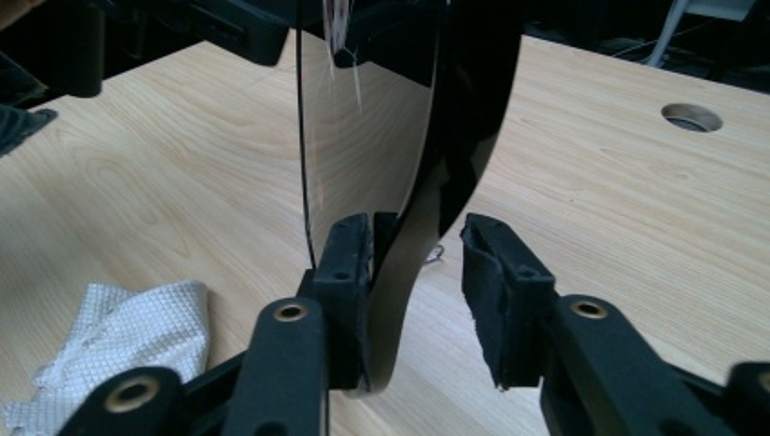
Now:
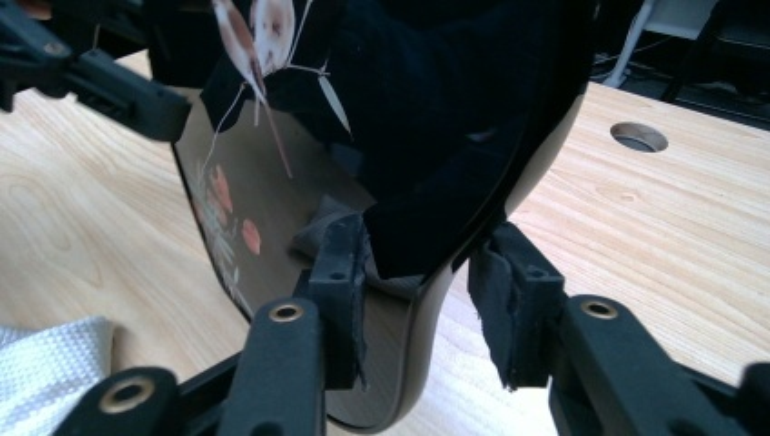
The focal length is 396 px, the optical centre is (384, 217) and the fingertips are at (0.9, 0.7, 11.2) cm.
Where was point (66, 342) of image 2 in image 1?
[172, 299]
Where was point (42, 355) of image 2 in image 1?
[153, 309]
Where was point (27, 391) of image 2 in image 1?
[146, 338]
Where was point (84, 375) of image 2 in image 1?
[190, 328]
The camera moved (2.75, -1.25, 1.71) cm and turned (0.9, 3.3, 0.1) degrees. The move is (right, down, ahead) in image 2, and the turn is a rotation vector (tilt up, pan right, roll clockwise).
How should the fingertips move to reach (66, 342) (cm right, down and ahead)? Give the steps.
Same point in image 1: (172, 299)
Lens distortion: small
With the camera's turn undone = (172, 299) rotated by (-0.9, -3.3, -0.1) degrees = (141, 309)
Disparity in x = 141 - 66 = 75 px
Pixels from centre = 141 - 384 = -243 px
Depth = (focal length * move right - pixels from centre * move ahead) / disparity = (396 * 2.75 - (-243) * 1.71) / 75 = (1089 - (-415.53)) / 75 = 1504.53 / 75 = 20.1 cm
Right of the camera ~ -16.3 cm
Down from the camera ~ 6.4 cm
Offset = (right, down, depth) - fingertips = (-16.3, 6.4, 20.1) - (0.9, 0.7, 11.2) = (-17.2, 5.7, 8.9) cm
Between the fingers? no
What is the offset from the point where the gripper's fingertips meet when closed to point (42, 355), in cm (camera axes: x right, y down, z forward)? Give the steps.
Same point in image 1: (153, 309)
Lens distortion: small
With the camera's turn undone = (153, 309) rotated by (-0.9, -3.3, -0.1) degrees = (121, 320)
Disparity in x = 121 - 42 = 79 px
Pixels from centre = 121 - 384 = -263 px
Depth = (focal length * move right - pixels from centre * move ahead) / disparity = (396 * 2.75 - (-263) * 1.71) / 79 = (1089 - (-449.73)) / 79 = 1538.73 / 79 = 19.5 cm
Right of the camera ~ -17.0 cm
Down from the camera ~ 6.8 cm
Offset = (right, down, depth) - fingertips = (-17.0, 6.8, 19.5) - (0.9, 0.7, 11.2) = (-17.9, 6.1, 8.3) cm
Between the fingers? no
